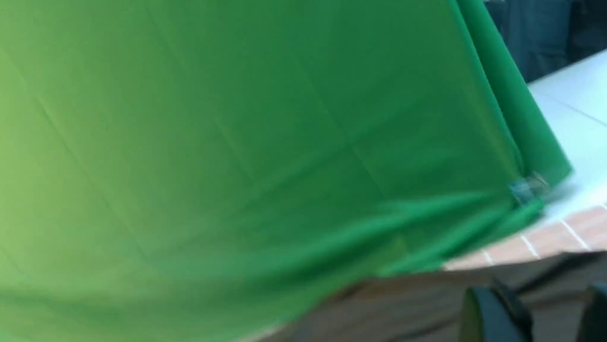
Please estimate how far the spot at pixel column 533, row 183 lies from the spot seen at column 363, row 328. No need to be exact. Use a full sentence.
Taking depth into account, the spot at pixel column 533, row 183 and the spot seen at column 363, row 328 are 0.29m apart.

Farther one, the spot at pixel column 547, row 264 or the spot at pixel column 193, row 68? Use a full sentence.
Given the spot at pixel column 547, row 264 and the spot at pixel column 193, row 68, the farther one from the lens is the spot at pixel column 193, row 68.

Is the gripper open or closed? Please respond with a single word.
Open

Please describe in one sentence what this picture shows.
The picture shows a large, bright green sheet of material filling much of the view, with a dark brown material below it, a white surface and brick-like pattern at the right, and part of the gripper at the lower right edge.

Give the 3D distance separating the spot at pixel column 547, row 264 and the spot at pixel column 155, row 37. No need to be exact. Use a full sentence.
Measured in 3D, the distance from the spot at pixel column 547, row 264 to the spot at pixel column 155, row 37 is 0.51m.

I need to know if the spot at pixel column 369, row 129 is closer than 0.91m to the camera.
yep

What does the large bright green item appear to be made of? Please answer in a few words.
Fabric or a similar thin, flexible sheet material.

